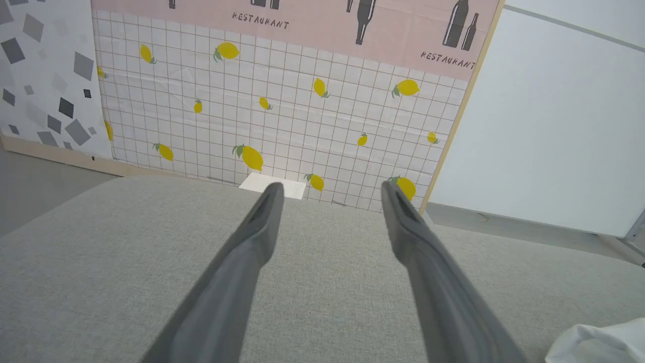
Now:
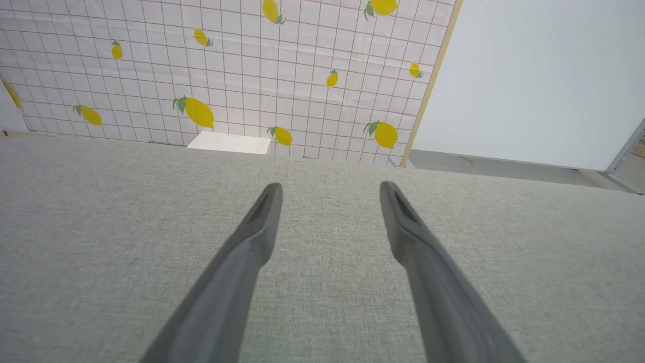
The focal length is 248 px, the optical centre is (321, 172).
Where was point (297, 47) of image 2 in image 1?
[337, 115]
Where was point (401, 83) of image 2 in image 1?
[420, 147]
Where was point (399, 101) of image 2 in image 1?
[418, 161]
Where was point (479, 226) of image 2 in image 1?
[462, 266]
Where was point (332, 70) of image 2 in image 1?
[363, 133]
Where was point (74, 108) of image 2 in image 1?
[154, 145]
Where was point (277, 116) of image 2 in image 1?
[314, 166]
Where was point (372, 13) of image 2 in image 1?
[398, 93]
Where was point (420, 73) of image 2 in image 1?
[436, 140]
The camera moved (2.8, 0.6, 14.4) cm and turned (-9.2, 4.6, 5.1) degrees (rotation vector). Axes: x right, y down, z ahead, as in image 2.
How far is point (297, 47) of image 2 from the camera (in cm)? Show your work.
Match in image 1: (337, 115)
Lens distortion: small
Without the rotation = (337, 115) rotated by (9.2, -4.6, -5.1) degrees = (310, 71)
Parallax in y = 71 - 47 = 24 px
Pixels from centre = 71 - 172 = -101 px
Depth = (focal length × move down - pixels from centre × move ahead) / parallax = (248 × 0.6 - (-101) × 14.4) / 24 = (148.8 - (-1454.4)) / 24 = 1603.2 / 24 = 66.8 cm
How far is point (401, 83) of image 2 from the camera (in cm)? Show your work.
Match in image 1: (420, 147)
Lens distortion: small
Without the rotation = (420, 147) rotated by (9.2, -4.6, -5.1) degrees = (396, 99)
Parallax in y = 99 - 83 = 16 px
Pixels from centre = 99 - 172 = -73 px
Depth = (focal length × move down - pixels from centre × move ahead) / parallax = (248 × 0.6 - (-73) × 14.4) / 16 = (148.8 - (-1051.2)) / 16 = 1200 / 16 = 75.0 cm
